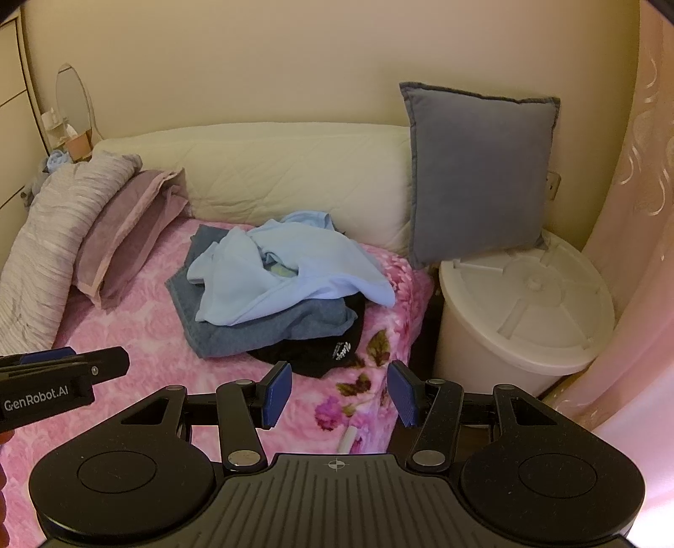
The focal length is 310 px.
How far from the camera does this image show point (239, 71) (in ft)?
2.295

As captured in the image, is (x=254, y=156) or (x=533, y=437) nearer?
(x=533, y=437)

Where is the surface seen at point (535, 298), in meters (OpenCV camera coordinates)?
(0.473, 0.015, 0.639)

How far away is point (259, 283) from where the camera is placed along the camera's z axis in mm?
573

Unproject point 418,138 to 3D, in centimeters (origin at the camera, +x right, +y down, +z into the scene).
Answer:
(15.9, -29.9, 54.6)

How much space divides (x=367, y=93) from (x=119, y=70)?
100.0cm

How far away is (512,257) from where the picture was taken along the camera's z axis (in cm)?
72.3

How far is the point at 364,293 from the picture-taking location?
1.862 feet

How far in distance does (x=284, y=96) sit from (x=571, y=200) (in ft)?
2.774

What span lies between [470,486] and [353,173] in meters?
0.728

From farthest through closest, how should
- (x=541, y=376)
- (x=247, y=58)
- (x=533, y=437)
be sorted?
(x=247, y=58) → (x=541, y=376) → (x=533, y=437)

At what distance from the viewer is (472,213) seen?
636mm

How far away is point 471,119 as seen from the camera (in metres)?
0.510

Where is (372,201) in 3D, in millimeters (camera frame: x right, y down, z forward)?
(84, -213, 713)

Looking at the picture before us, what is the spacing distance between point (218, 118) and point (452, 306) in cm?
87.1

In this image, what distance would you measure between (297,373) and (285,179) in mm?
486

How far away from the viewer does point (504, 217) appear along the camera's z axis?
642 mm

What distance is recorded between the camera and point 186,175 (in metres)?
0.865

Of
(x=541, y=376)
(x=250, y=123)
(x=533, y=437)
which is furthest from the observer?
(x=250, y=123)

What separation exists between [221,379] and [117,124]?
3.849 ft

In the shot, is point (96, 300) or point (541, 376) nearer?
point (541, 376)

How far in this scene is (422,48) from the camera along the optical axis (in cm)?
53.6

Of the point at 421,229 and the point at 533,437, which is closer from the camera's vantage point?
the point at 533,437
